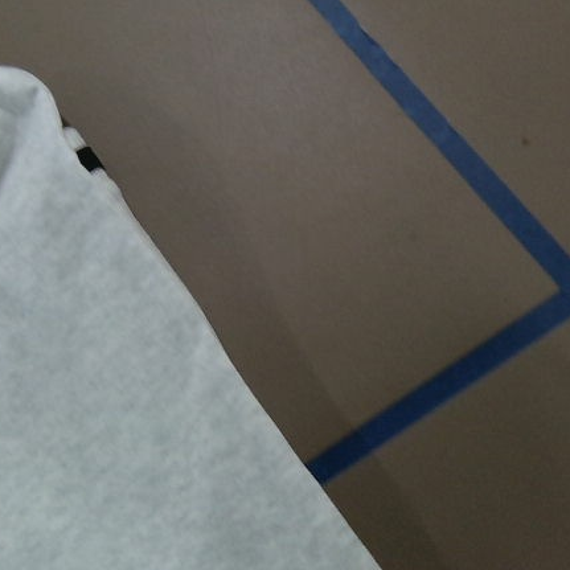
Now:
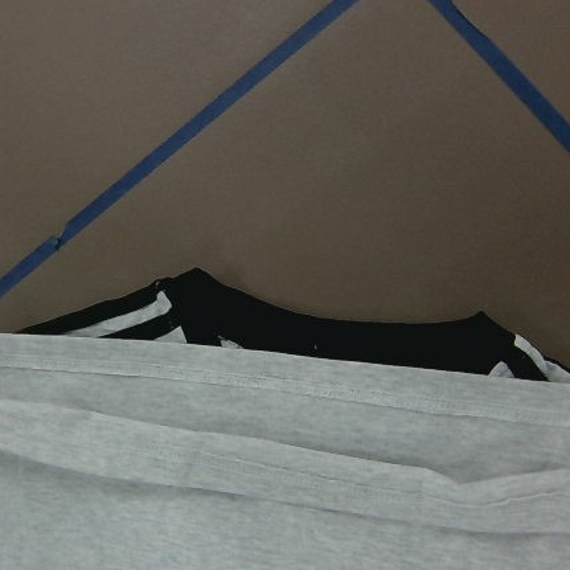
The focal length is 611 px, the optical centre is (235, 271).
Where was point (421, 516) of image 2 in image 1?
out of view
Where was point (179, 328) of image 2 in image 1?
out of view
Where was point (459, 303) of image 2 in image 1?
out of view
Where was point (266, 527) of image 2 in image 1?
out of view
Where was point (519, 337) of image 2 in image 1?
out of view
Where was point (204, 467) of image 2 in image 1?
out of view
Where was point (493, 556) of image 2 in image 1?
out of view
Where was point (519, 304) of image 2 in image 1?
out of view
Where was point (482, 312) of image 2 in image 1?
out of view
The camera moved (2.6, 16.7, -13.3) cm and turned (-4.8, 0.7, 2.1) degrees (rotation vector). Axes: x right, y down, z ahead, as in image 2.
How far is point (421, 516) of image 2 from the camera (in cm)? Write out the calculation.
In image 1: out of view, so can't triangulate
Depth by eye ≈ 31.6 cm
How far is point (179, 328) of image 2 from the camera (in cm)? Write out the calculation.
In image 1: out of view, so can't triangulate
Depth by eye ≈ 35.8 cm
